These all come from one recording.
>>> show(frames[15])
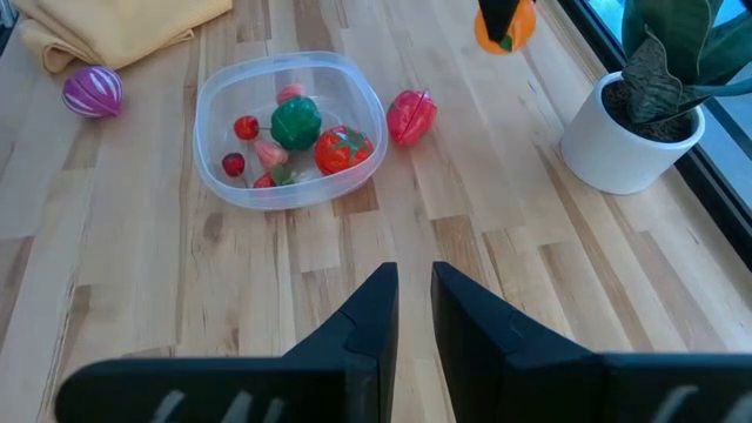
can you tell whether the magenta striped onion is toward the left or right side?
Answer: left
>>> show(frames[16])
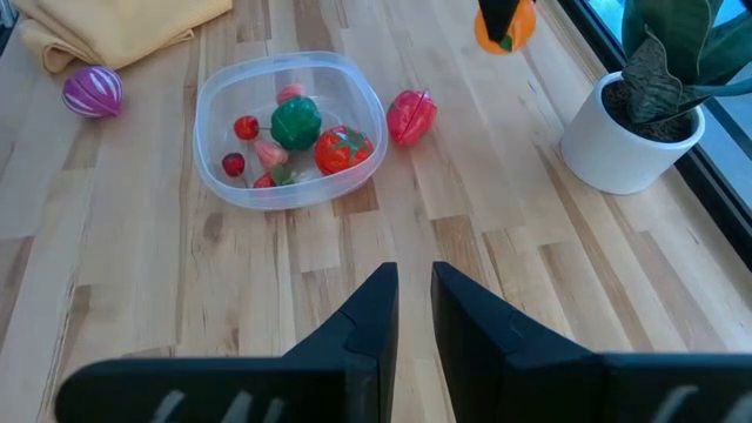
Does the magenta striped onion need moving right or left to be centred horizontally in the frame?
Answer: right
